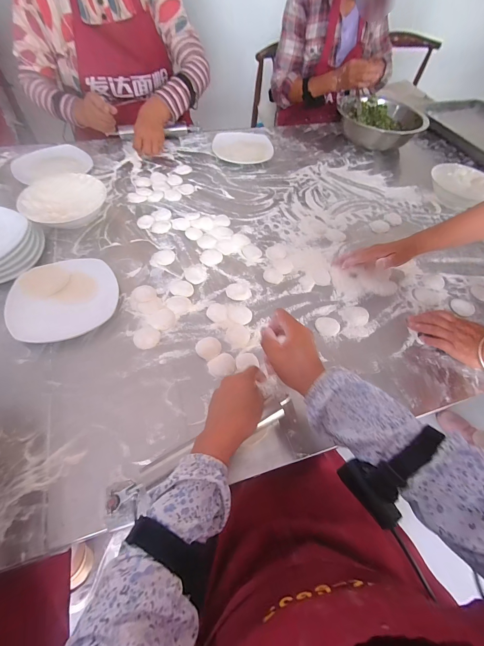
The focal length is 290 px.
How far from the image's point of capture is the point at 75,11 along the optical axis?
0.749 m

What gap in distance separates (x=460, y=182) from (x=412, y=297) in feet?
1.356

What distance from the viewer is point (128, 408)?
1.421 feet

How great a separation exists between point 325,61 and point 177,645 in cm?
138.8

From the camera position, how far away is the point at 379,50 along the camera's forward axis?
1.014m

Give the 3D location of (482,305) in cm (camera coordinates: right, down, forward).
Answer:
(48.5, -3.4, 58.8)

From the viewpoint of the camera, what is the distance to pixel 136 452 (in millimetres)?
400

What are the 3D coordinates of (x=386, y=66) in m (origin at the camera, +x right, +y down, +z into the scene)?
(0.498, -0.881, 1.005)

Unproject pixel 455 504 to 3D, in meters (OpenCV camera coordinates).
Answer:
(0.185, 0.157, 0.254)

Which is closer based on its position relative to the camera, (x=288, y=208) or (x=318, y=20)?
(x=288, y=208)

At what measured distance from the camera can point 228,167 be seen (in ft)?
2.686

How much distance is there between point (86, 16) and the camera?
75.8cm

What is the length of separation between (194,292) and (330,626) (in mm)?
476

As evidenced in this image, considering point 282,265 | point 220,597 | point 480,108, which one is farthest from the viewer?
point 480,108

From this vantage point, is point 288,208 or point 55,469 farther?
point 288,208

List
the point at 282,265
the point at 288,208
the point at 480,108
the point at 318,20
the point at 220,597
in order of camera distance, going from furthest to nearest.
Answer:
the point at 480,108
the point at 318,20
the point at 288,208
the point at 282,265
the point at 220,597

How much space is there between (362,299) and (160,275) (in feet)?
1.330

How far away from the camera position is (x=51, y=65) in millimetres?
819

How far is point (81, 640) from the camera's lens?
202 millimetres

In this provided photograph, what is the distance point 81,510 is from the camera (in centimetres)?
36.3

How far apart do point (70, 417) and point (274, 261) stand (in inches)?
18.24

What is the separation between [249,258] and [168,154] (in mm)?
464

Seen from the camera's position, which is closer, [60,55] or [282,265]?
[282,265]
